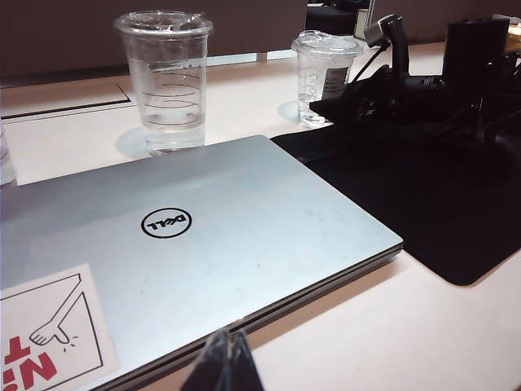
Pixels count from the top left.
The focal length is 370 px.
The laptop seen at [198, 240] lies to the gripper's left.
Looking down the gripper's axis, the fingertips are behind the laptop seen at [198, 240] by 0.175 m.
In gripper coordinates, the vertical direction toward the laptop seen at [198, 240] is down.
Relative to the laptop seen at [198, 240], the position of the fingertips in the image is lower.
